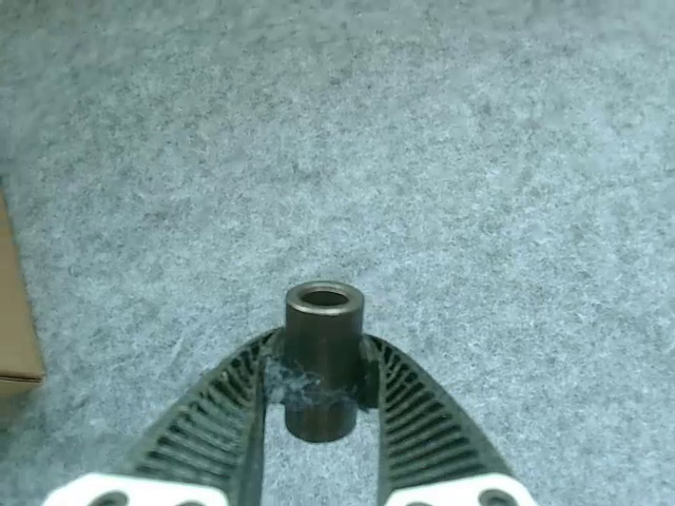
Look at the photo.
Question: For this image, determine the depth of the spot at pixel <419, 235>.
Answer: Measured from the camera, the spot at pixel <419, 235> is 0.215 m away.

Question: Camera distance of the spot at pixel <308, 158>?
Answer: The camera is separated from the spot at pixel <308, 158> by 0.232 m.

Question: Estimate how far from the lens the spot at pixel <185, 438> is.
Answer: The estimated depth of the spot at pixel <185, 438> from the camera is 0.086 m.

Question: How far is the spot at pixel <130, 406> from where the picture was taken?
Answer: The camera sees the spot at pixel <130, 406> at a depth of 0.201 m.

